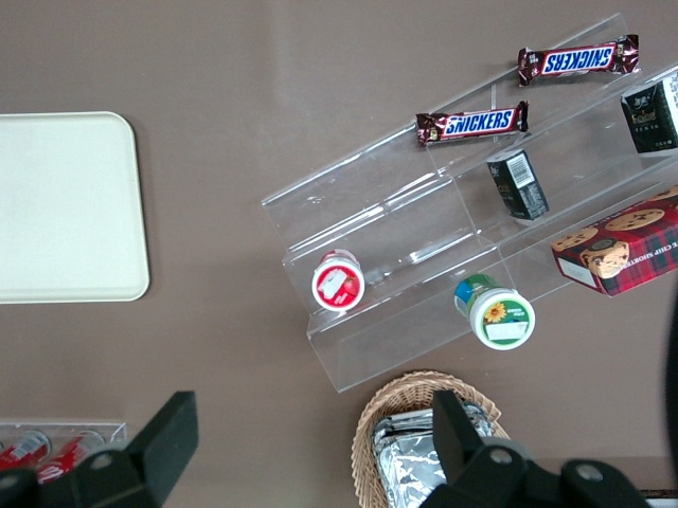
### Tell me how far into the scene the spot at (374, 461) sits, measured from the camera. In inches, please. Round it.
24 inches

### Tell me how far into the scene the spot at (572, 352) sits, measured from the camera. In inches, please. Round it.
24 inches

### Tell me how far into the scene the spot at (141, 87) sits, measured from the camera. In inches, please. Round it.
21 inches

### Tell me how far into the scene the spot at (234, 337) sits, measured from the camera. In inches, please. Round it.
24 inches

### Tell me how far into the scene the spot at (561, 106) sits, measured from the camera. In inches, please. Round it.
21 inches

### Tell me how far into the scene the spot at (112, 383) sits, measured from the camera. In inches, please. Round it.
24 inches

